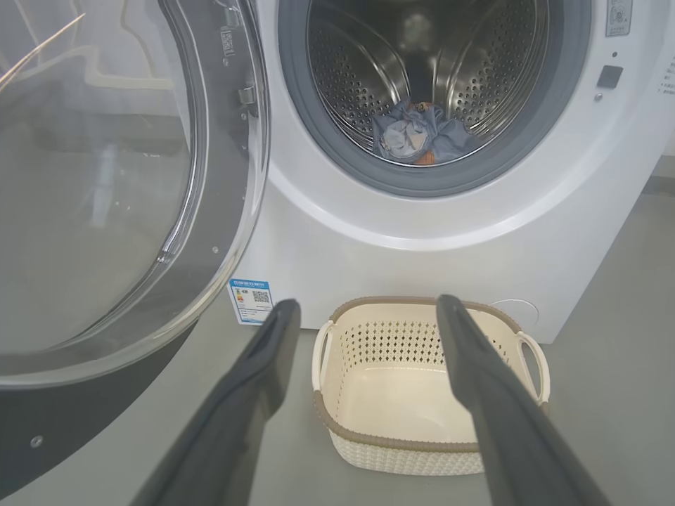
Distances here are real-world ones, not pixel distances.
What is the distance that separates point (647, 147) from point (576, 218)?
111 millimetres

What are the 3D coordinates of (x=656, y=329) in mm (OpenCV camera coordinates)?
(616, 151, 596)

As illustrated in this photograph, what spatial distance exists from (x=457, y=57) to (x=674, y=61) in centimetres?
39.5

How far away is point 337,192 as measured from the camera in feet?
1.528

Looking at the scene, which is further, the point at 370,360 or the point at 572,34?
the point at 370,360

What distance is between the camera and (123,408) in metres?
0.310

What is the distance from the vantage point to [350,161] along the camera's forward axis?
442 millimetres

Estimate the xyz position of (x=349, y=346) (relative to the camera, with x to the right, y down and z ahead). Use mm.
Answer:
(20, 149, 550)

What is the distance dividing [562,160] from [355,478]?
0.482 metres

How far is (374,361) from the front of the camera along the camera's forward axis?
579 millimetres

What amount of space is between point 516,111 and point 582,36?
0.355ft

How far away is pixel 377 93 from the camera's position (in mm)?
665

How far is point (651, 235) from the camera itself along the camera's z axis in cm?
83.7

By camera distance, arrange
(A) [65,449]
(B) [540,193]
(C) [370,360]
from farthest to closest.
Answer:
(C) [370,360]
(B) [540,193]
(A) [65,449]

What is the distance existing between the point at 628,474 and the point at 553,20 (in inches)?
22.69

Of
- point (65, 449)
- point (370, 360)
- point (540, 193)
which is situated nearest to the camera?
point (65, 449)

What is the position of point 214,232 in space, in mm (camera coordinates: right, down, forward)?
(-101, -16, 300)

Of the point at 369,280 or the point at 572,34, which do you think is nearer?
the point at 572,34

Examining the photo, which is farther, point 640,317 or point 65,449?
point 640,317

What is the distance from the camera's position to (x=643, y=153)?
1.158 feet

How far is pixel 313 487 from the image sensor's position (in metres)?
0.449

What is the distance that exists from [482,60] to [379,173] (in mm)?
370

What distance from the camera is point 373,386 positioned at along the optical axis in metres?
0.563
